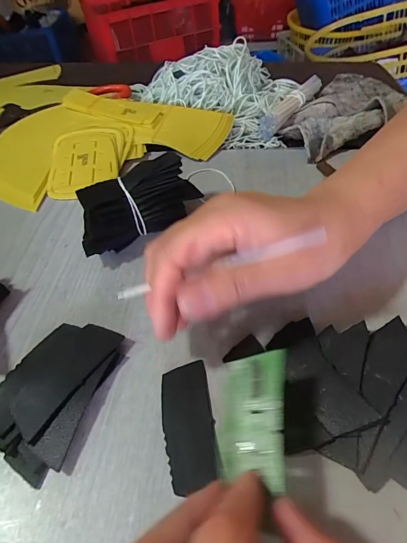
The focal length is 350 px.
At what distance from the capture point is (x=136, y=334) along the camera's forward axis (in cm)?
23.9

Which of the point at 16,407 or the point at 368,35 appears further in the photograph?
the point at 368,35

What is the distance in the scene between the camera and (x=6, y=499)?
17.9 cm

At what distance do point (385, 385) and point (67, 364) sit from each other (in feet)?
0.60

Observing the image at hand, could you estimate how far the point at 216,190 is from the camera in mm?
342

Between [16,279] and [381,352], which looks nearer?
[381,352]

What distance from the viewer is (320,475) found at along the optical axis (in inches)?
6.93

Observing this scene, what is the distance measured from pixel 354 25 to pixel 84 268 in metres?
2.03

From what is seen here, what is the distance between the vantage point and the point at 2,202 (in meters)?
0.35

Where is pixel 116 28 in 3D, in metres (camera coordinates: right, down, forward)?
(-0.483, -1.343, 1.926)

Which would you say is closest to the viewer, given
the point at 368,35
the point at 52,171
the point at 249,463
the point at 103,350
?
the point at 249,463

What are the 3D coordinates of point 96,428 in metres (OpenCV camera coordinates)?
(-0.061, 0.090, 0.200)

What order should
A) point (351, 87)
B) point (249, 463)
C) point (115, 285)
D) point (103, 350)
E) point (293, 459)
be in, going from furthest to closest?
point (351, 87)
point (115, 285)
point (103, 350)
point (293, 459)
point (249, 463)

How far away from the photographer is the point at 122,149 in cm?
37.8

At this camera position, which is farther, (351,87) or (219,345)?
(351,87)

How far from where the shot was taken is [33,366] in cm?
21.6

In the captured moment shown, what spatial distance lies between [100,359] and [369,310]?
0.18 metres

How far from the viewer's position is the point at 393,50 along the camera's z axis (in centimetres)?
139.4

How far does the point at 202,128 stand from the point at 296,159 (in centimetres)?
11.6

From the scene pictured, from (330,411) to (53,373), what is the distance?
0.16 m

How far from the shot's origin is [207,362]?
221 millimetres

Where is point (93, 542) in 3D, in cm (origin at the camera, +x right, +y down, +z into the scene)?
(-5.2, 12.9, 16.6)

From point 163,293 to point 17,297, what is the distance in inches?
5.90
